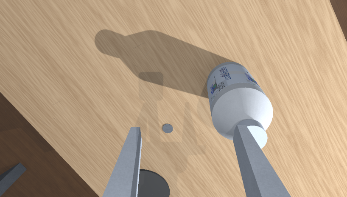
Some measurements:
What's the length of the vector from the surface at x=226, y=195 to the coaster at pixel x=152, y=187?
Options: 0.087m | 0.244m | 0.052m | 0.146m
0.146m
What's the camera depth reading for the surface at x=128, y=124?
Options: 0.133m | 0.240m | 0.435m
0.435m
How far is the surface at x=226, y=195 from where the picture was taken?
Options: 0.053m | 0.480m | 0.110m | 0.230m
0.480m
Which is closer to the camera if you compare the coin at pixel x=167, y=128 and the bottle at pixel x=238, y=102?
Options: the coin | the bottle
the bottle
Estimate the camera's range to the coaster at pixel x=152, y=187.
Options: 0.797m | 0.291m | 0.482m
0.482m
